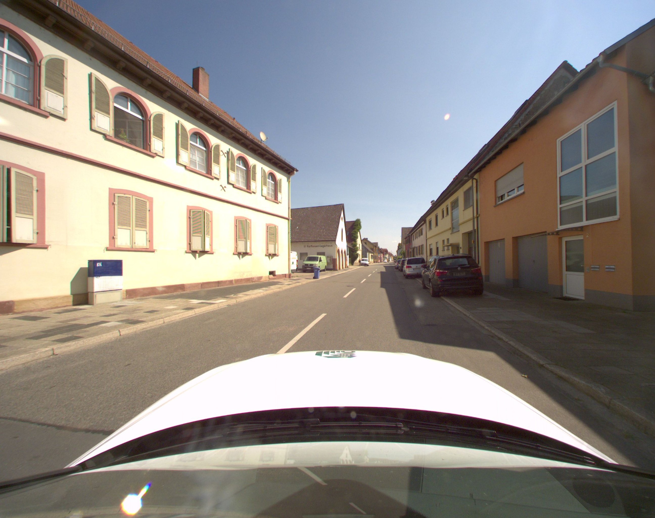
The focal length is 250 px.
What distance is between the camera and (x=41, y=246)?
22.3ft

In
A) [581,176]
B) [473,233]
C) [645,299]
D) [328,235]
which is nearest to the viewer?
[645,299]

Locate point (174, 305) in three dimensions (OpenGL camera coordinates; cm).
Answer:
(-492, -147, -766)

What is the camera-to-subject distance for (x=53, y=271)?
7.04 metres

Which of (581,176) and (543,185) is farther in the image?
(543,185)

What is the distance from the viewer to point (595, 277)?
706 cm

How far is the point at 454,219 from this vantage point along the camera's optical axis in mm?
20592

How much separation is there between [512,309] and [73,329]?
410 inches

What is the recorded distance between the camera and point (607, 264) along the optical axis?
670 cm

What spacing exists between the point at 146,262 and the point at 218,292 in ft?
9.30

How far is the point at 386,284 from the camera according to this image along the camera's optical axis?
14833 millimetres

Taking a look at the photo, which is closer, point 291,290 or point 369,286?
point 291,290

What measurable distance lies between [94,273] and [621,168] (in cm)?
1504

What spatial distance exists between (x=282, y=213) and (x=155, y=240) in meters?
9.37

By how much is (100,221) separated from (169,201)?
2585 mm

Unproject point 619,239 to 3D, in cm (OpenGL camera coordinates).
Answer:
(746, 47, -636)

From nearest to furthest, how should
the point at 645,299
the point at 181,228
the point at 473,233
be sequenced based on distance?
the point at 645,299, the point at 181,228, the point at 473,233

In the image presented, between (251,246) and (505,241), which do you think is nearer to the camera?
(505,241)

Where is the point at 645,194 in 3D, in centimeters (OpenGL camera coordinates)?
(777, 155, -608)

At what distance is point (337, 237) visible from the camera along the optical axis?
33540 millimetres

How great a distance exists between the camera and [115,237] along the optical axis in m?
8.41

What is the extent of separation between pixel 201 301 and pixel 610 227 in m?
12.4

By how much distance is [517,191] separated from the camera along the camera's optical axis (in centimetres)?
1117
